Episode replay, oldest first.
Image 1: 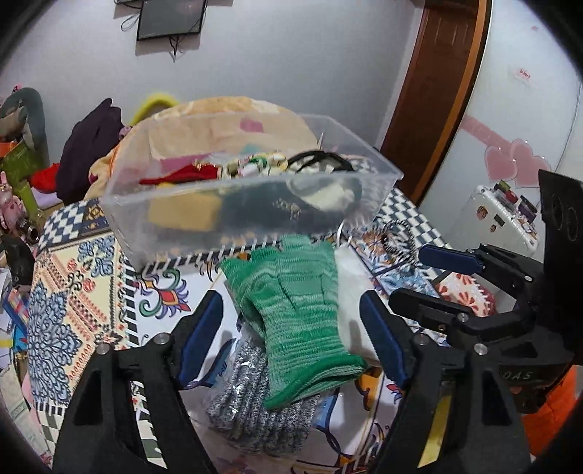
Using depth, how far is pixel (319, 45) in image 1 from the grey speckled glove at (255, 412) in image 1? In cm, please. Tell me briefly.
I get 193.4 cm.
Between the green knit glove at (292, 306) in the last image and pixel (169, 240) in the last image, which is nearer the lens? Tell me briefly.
The green knit glove at (292, 306) in the last image.
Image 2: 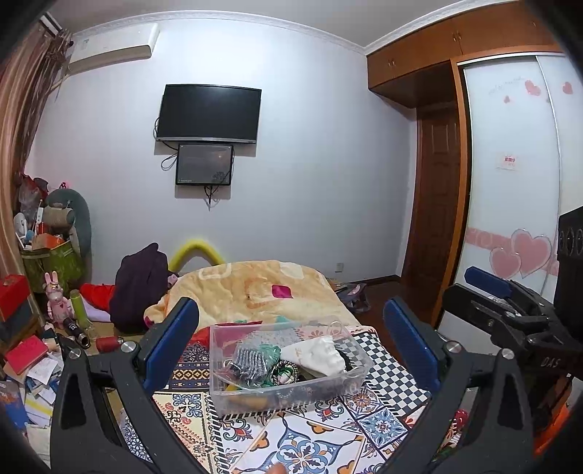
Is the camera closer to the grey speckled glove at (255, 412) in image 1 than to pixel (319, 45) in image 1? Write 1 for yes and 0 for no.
1
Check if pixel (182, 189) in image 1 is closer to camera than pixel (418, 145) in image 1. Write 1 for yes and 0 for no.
1
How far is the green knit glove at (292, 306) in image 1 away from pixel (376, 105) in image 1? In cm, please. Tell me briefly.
About 240.2 cm, straight-line.
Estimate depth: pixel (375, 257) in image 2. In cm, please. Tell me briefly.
The camera is 229.4 cm from pixel (375, 257) in image 2.
